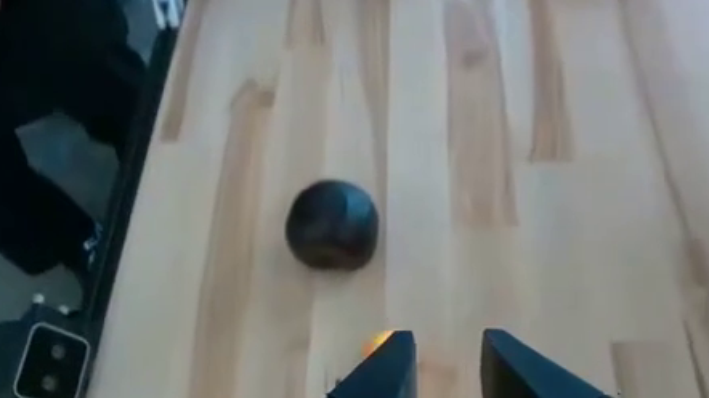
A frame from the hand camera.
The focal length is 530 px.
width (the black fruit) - 5.3cm
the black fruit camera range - 30.0cm
